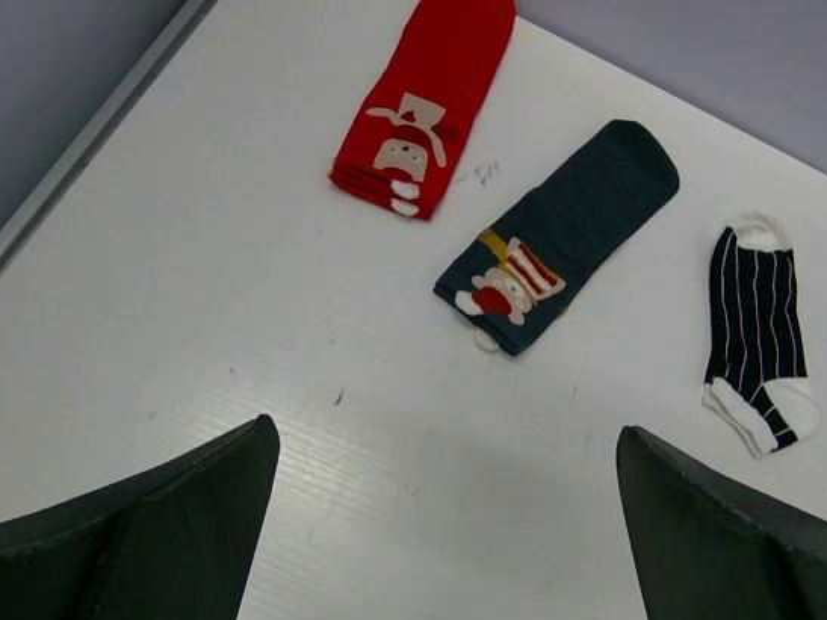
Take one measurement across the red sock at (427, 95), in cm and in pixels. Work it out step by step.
True size ≈ 8.0 cm
Edges: (382, 75), (475, 116)
Size in pixels = √((475 − 382)² + (116 − 75)²) = 102 px
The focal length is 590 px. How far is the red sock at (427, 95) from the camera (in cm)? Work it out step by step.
Depth = focal length × true size ÷ size in pixels = 590 × 8.0 ÷ 102 = 46.3 cm
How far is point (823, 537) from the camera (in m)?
0.079
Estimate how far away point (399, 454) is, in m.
0.388
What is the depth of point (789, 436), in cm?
45.1
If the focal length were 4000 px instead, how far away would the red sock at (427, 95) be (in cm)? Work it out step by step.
Depth = focal length × true size ÷ size in pixels = 4000 × 8.0 ÷ 102 = 313.7 cm
